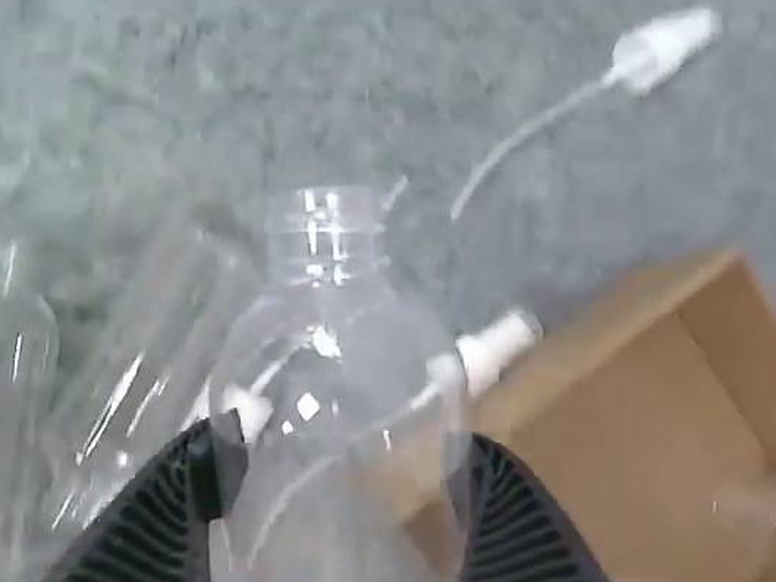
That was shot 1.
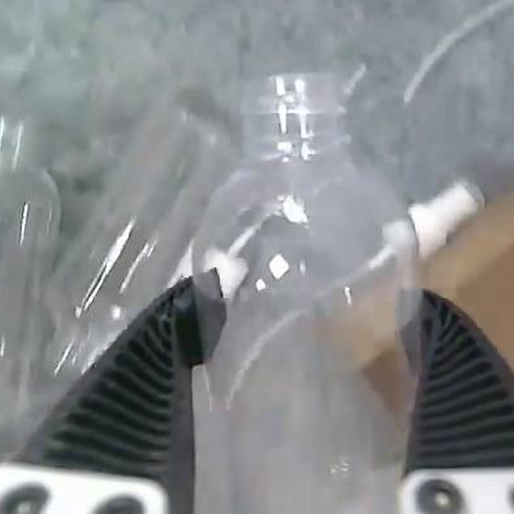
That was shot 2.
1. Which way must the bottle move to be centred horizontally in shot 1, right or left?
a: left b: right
b
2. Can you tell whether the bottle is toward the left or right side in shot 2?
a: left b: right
a
